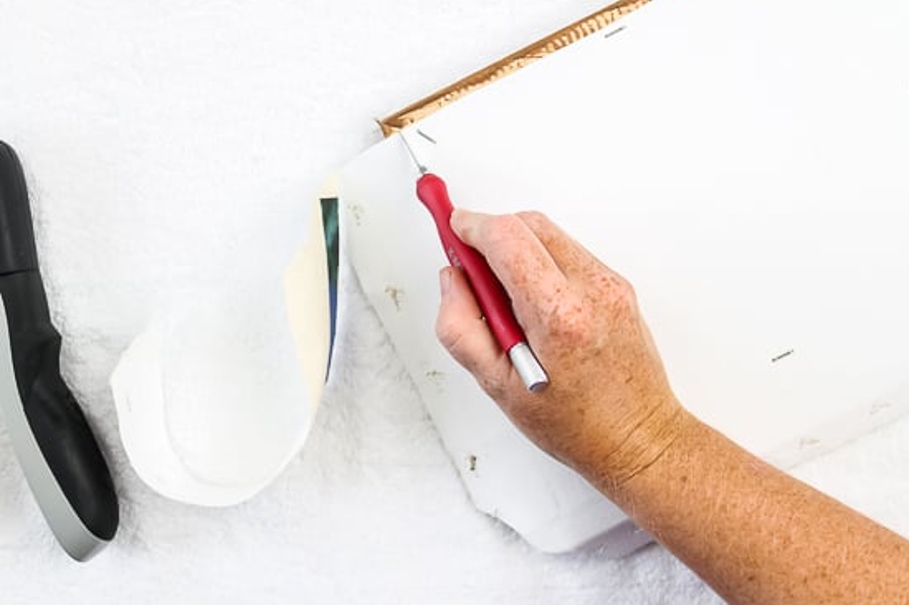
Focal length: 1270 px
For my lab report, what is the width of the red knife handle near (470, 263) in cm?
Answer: roughly 1.0 centimeters
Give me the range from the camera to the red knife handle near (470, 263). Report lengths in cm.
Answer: roughly 49.7 centimeters
